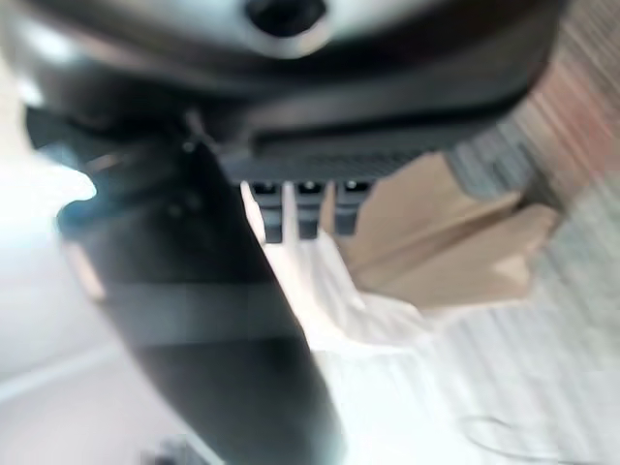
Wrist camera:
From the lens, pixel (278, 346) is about 80 millimetres away.
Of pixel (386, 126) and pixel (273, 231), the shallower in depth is pixel (386, 126).
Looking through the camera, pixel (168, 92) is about 56 millimetres away.
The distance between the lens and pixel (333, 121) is 63 millimetres.
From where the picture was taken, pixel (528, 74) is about 62 millimetres away.
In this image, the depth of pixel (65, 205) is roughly 66 millimetres.
